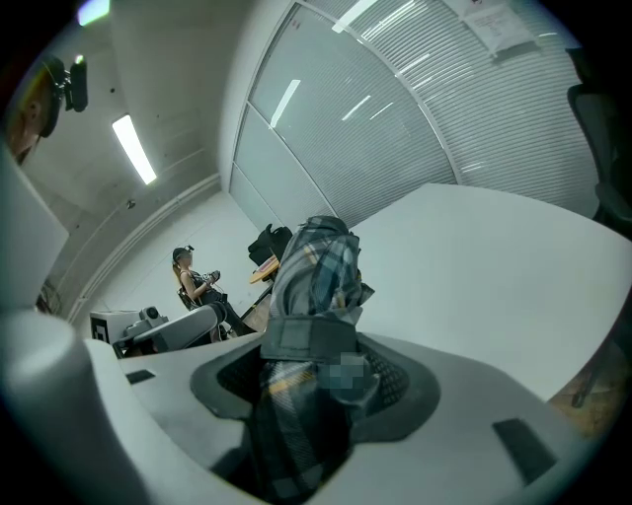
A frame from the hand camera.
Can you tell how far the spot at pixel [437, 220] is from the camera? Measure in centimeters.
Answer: 41.2
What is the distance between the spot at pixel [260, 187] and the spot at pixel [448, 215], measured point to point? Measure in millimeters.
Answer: 2221
